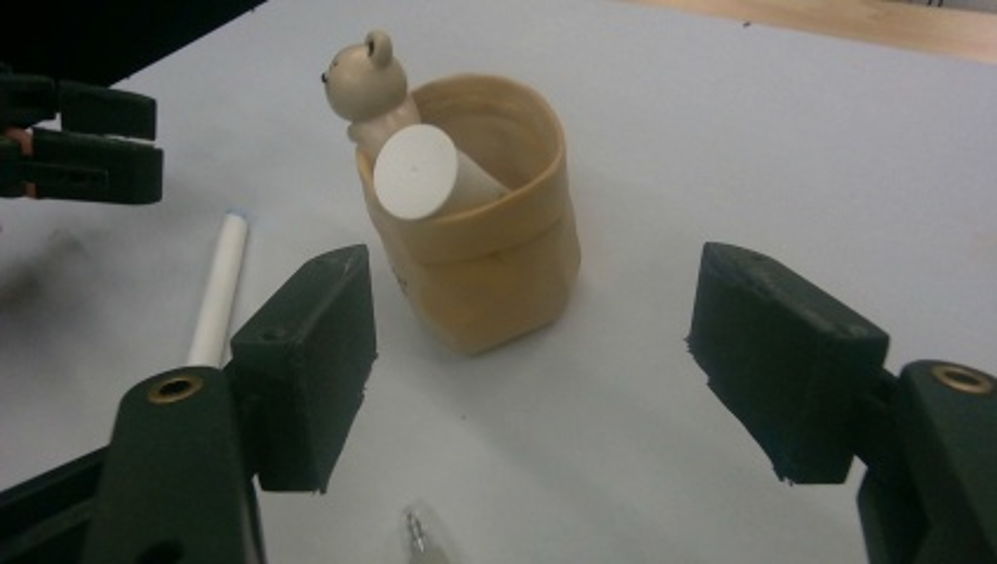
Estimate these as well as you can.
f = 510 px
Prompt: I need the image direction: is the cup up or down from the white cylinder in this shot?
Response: down

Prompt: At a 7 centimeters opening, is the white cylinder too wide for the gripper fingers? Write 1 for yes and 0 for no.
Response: 0

